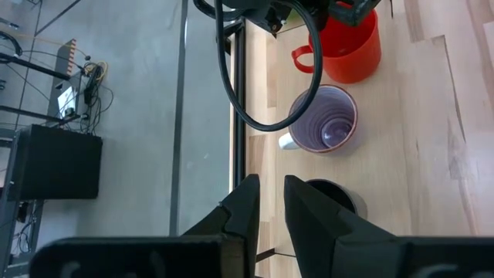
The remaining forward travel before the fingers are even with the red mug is 29.6 cm.
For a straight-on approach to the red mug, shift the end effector 13.8 cm right and 6.7 cm up.
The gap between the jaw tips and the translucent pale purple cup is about 30.4 cm.
